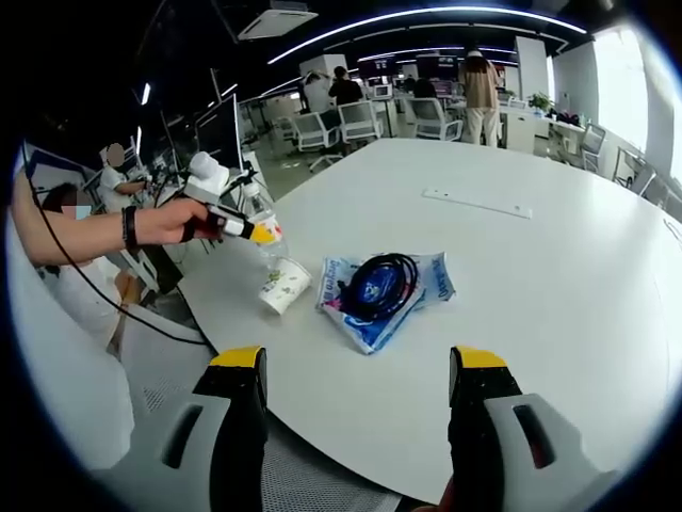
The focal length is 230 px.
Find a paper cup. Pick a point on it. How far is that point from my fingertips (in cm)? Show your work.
Where the fingertips would meet: pixel (370, 340), depth ≈ 12.8 cm
Paper cup: pixel (288, 280), depth ≈ 34.0 cm
Forward = object depth - fingertip depth = 34.0 - 12.8 = 21.2 cm
Right of the fingertips ≈ -11.1 cm
Down from the fingertips ≈ -0.7 cm
Total distance = √(forward² + right² + down²) = √(21.2² + (-11.1)² + (-0.7)²) = 23.9 cm
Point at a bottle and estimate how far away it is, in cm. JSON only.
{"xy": [259, 210], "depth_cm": 37.4}
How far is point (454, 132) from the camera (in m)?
2.29
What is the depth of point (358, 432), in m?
0.19
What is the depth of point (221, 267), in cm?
49.2
